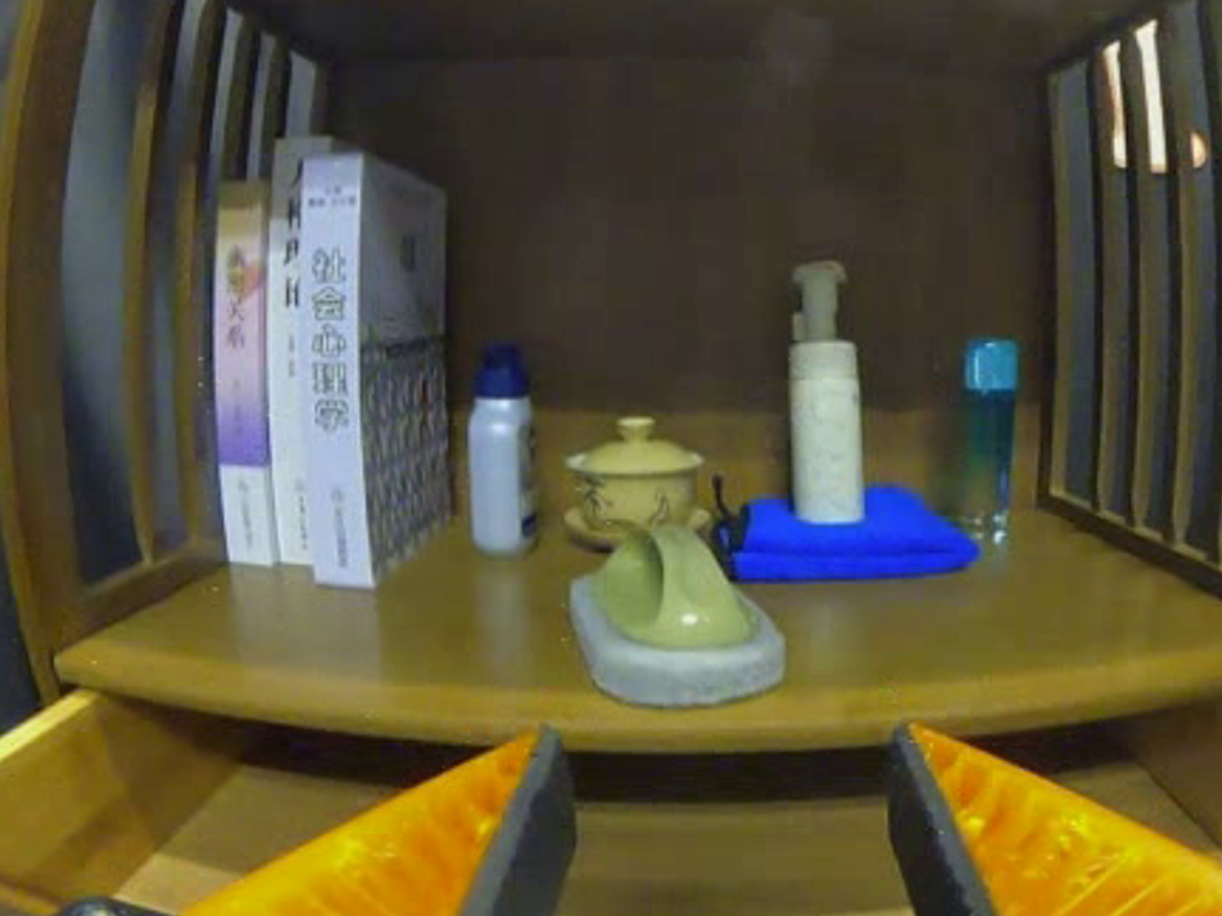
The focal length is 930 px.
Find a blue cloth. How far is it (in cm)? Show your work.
Pixel: (905, 543)
Endpoints: (743, 538), (958, 528)
Apparent span = √((958 - 743)² + (538 - 528)²) = 215 px
Physical span ≈ 12.2 cm
Depth = focal length × physical span / apparent span = 930 × 12.2 / 215 = 52.8 cm
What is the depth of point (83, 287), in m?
0.849
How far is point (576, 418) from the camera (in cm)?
64.9
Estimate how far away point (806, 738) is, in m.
0.301
